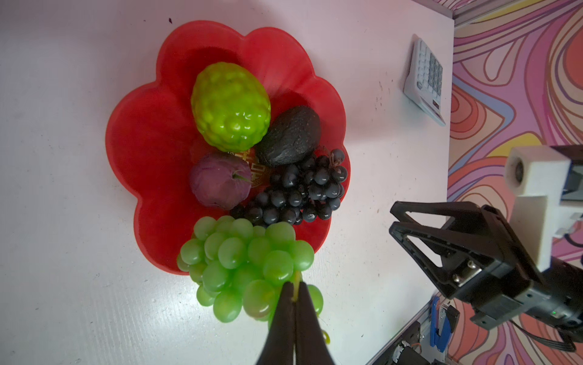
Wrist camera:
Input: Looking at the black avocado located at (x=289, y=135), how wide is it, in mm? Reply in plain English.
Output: Around 53 mm, I'd say.
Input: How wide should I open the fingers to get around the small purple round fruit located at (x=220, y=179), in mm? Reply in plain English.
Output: Close to 60 mm.
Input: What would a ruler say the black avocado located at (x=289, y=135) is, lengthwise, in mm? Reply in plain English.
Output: I'd guess 86 mm.
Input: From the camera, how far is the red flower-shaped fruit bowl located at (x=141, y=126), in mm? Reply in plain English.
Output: It's 167 mm away.
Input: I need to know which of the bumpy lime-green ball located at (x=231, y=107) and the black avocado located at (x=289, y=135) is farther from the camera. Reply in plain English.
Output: The black avocado lies farther out.
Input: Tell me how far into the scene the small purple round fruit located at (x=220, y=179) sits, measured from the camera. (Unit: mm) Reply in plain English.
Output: Its depth is about 192 mm.
